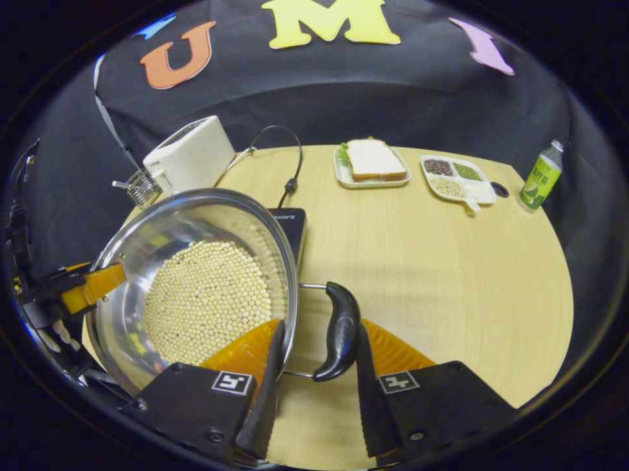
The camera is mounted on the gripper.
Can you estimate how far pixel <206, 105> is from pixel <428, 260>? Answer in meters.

Roughly 0.774 m.

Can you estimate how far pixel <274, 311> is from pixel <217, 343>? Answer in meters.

Roughly 0.077 m.

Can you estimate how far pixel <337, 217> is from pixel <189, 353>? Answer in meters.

Roughly 0.321 m.

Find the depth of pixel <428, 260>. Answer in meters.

Roughly 0.285 m.

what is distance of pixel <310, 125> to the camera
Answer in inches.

Estimated at 22.5 in.

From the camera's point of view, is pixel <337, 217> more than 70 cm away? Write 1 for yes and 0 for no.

0

